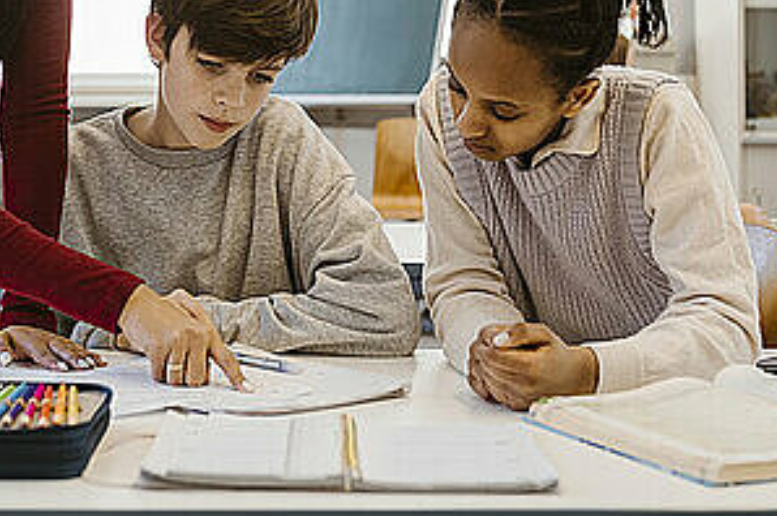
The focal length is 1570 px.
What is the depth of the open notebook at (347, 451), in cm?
104.1
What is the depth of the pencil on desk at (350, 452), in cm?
105.3
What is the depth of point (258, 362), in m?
1.426
